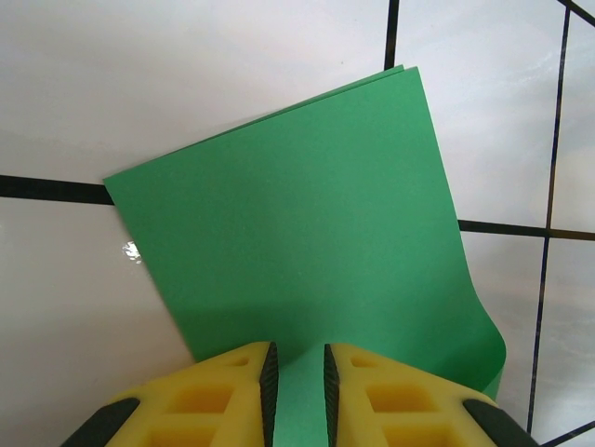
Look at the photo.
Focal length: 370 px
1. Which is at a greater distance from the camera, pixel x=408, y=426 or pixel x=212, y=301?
pixel x=212, y=301
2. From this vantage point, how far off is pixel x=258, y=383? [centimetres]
6.9
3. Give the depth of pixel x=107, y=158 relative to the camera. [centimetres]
7.5
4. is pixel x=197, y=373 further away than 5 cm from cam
Yes
